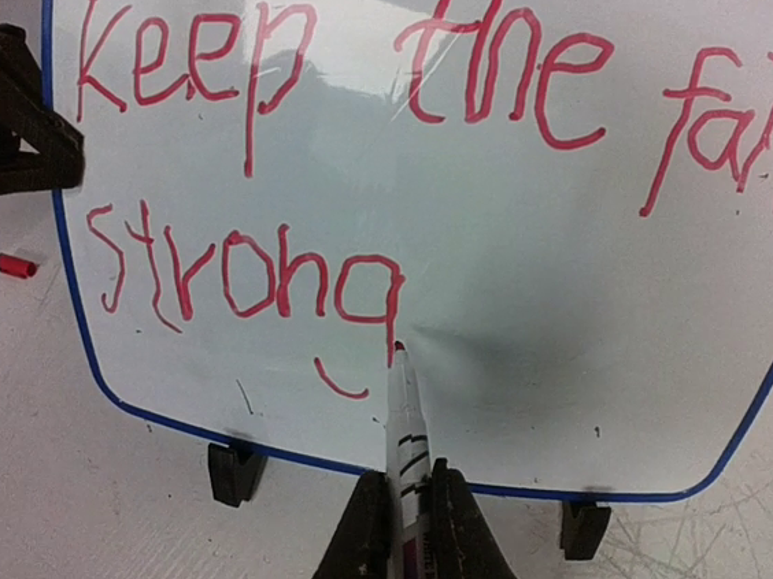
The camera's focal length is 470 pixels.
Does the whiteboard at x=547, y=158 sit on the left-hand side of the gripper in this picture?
no

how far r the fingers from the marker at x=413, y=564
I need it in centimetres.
around 2.4 cm

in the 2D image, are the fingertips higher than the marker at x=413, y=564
yes

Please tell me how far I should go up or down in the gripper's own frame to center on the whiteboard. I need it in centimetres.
5.7 cm up

